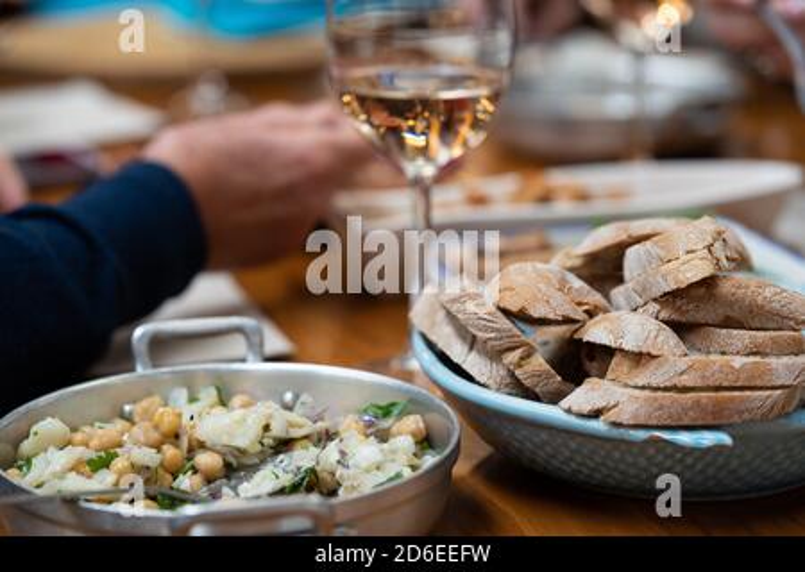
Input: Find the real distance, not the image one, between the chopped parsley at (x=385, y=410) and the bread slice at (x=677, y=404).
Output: 0.15 metres
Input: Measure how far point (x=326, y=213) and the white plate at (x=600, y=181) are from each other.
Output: 0.20 metres
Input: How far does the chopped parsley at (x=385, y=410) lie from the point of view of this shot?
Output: 0.98 metres
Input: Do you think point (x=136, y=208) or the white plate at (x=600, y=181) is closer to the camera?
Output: point (x=136, y=208)
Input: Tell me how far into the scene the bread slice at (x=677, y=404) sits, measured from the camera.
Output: 0.91 metres
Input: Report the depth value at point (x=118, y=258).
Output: 1.19 metres
